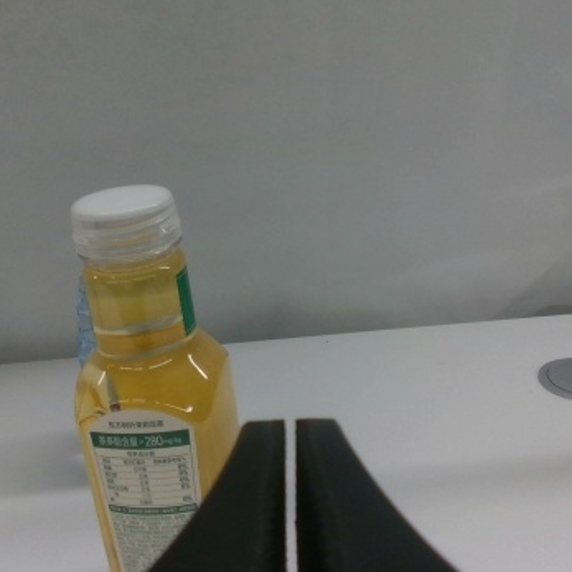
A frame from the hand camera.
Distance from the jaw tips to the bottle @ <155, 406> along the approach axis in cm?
14.8 centimeters
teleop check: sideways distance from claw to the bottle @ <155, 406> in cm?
4.8 centimeters to the left
